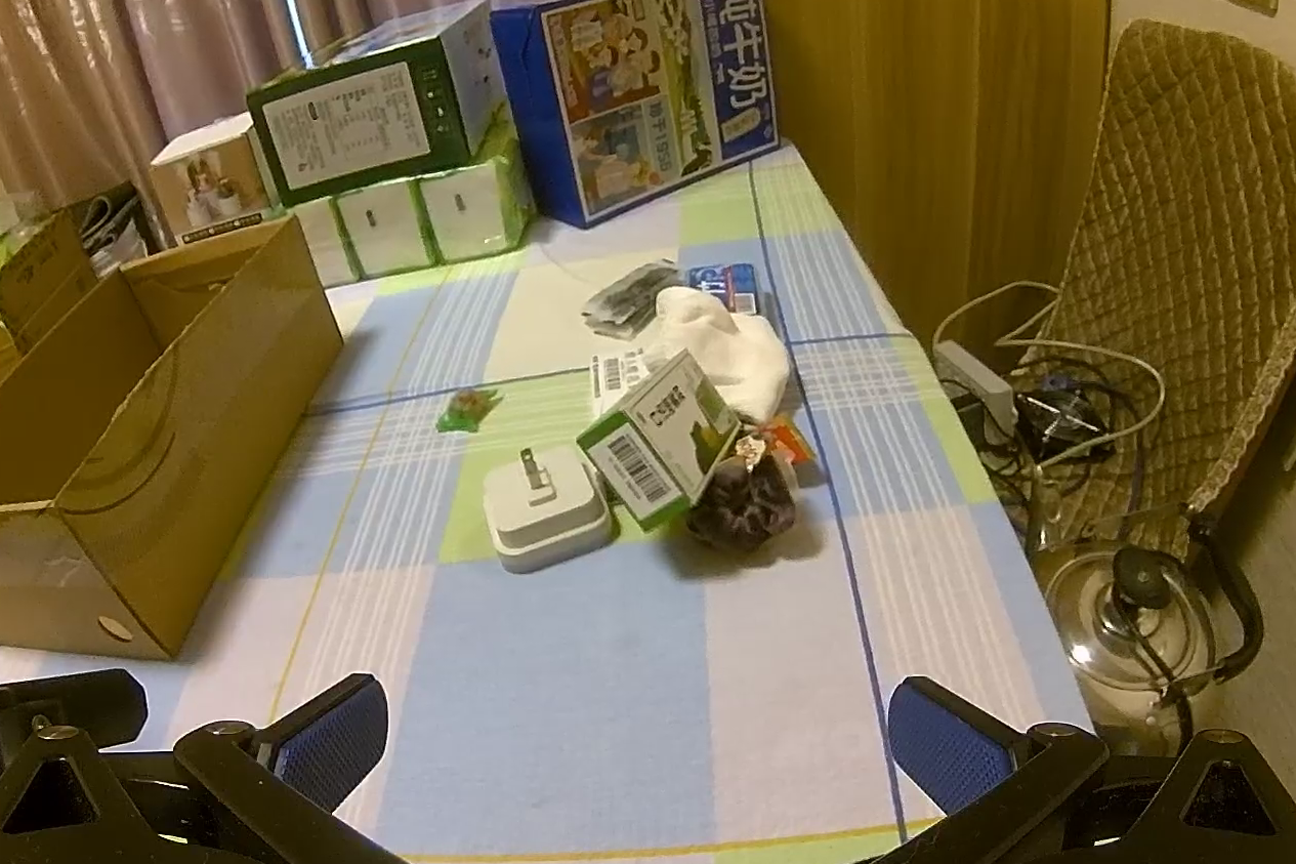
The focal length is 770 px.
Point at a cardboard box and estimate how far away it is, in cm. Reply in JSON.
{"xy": [85, 512], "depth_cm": 32.4}
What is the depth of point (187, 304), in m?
0.596
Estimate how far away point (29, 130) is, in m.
1.407
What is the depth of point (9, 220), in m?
1.152
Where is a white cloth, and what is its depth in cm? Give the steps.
Pixel: (740, 351)
Opposite edges: (657, 314), (786, 385)
Span in pixels = √((786 - 657)² + (385 - 314)²) = 147 px
Real span ≈ 9.3 cm
Depth = focal length × real span / span in pixels = 770 × 9.3 / 147 = 48.7 cm
